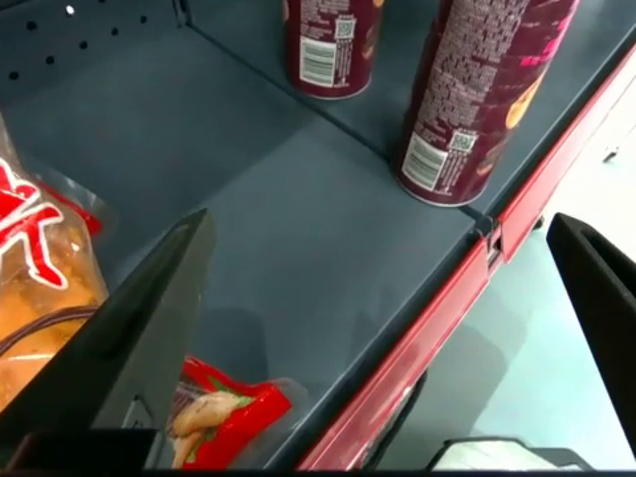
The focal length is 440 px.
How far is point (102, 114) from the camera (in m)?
0.30
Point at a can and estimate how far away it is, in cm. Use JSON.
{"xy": [330, 25], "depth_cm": 27.1}
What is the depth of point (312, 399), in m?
0.21
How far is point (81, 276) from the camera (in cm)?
16.4
